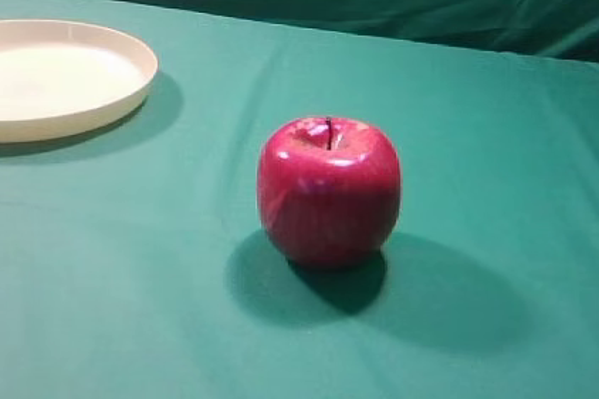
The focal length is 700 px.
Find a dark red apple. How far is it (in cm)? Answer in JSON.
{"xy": [327, 190], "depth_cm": 32.7}
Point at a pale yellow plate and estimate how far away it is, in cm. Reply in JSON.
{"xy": [24, 78], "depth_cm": 51.3}
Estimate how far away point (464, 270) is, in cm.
39.1
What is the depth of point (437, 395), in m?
0.313
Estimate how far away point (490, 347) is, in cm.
34.3
